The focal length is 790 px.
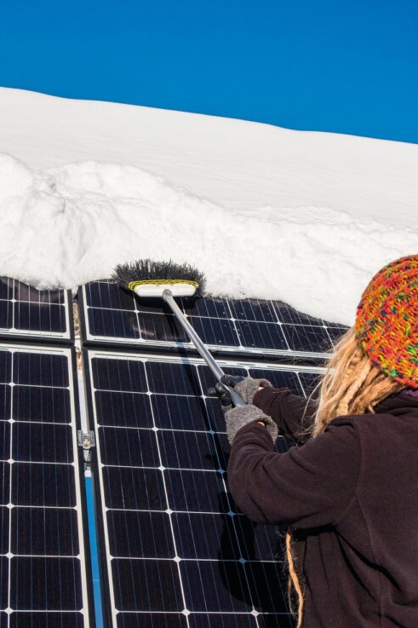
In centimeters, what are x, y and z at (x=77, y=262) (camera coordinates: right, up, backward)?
(-91, 36, -555)

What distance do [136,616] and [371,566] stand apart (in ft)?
5.30

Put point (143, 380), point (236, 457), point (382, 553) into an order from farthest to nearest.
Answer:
point (143, 380) → point (236, 457) → point (382, 553)

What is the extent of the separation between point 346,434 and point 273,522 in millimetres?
379

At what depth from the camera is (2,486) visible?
391cm

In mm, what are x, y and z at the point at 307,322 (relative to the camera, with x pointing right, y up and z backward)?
(723, -64, -5767)

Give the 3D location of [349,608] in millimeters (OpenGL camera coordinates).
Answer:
(419, -878, -2306)

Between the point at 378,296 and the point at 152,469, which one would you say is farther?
the point at 152,469

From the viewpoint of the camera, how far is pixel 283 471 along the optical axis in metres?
2.37

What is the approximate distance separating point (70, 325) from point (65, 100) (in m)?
10.1

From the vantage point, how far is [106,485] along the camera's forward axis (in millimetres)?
4052

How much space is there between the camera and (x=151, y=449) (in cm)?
433

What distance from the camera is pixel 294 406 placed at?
10.9 ft

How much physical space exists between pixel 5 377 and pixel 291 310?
2269mm

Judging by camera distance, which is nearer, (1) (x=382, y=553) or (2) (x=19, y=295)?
(1) (x=382, y=553)

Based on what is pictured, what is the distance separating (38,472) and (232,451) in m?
1.67

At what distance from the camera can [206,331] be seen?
208 inches

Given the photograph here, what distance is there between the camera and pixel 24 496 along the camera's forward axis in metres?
3.89

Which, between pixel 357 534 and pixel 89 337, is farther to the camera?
pixel 89 337

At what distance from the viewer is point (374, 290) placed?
8.30 feet

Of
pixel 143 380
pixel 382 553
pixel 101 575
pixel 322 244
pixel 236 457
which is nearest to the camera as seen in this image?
pixel 382 553

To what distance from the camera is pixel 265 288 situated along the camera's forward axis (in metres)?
5.99

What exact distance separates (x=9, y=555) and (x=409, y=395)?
7.06ft
